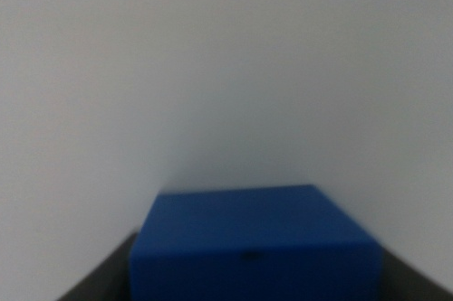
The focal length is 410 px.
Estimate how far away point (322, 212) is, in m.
0.116
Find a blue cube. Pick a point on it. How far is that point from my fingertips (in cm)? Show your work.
Where the fingertips would meet: at (248, 264), depth ~ 11.9 cm
Blue cube: at (255, 253), depth ~ 9.2 cm
Forward = object depth - fingertip depth = 9.2 - 11.9 = -2.7 cm
Right of the fingertips ~ 0.1 cm
Down from the fingertips ~ -1.0 cm
Distance = sqrt(forward**2 + right**2 + down**2) = sqrt((-2.7)**2 + 0.1**2 + (-1.0)**2) = 2.9 cm
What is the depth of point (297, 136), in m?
0.139
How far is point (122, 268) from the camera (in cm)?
9.6
